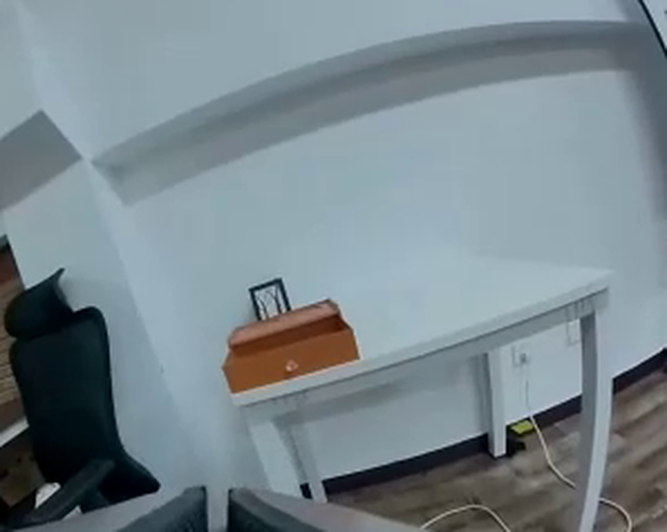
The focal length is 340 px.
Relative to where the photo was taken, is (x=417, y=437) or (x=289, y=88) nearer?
(x=289, y=88)

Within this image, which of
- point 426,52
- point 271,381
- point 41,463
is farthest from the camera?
point 426,52

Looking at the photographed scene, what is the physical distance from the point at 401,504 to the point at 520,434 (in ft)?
1.980

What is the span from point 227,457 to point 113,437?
23.45 inches

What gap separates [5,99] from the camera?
2.382 ft

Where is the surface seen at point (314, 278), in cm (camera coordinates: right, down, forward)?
(-6.7, 4.4, 125.2)

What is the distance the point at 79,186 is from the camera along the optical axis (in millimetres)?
931

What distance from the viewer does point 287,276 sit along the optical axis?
4.065 feet

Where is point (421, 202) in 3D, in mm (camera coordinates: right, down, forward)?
(323, -231, 1299)

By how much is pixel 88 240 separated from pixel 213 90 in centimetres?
66.2

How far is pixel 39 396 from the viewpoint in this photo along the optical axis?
2.633ft

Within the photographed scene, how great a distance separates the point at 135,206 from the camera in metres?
1.147

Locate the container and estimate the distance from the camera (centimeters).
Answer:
(294, 349), 60.4 centimeters

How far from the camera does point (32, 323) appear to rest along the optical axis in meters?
0.813

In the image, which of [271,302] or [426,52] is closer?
[271,302]

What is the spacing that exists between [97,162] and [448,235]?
1302 mm

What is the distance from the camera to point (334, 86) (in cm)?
124.5

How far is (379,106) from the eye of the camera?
1.270 metres
